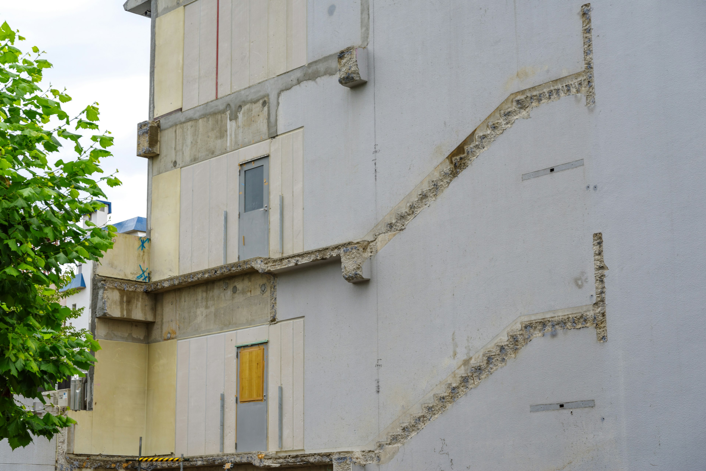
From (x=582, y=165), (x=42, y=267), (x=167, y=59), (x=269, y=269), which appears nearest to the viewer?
(x=42, y=267)

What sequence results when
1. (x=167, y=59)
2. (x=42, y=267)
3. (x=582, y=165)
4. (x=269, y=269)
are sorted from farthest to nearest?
1. (x=167, y=59)
2. (x=269, y=269)
3. (x=582, y=165)
4. (x=42, y=267)

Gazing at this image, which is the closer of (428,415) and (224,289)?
(428,415)

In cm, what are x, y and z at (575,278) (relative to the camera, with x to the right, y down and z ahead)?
(356, 69, 1411)

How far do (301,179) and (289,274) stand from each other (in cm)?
203

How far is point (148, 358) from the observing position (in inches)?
845

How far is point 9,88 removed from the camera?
489 inches

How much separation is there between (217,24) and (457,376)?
11.2 m

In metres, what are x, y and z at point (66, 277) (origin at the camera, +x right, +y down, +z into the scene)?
(-7.46, 1.10, 22.91)

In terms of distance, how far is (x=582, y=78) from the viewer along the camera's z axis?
1473 centimetres

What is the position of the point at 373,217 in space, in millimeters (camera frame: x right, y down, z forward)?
(402, -361, 17281)

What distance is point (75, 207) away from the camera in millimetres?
12500

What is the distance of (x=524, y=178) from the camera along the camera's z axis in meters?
15.1

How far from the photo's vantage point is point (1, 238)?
1164 cm

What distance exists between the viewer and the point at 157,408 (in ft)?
68.4

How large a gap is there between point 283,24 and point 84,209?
28.7 feet

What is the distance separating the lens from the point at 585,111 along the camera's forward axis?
47.7ft

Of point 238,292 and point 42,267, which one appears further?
point 238,292

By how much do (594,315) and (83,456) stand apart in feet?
39.3

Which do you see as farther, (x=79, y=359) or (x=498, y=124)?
(x=498, y=124)

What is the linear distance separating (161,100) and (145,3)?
3.20 meters

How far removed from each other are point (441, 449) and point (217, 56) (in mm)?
11295

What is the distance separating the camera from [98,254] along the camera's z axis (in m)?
12.9
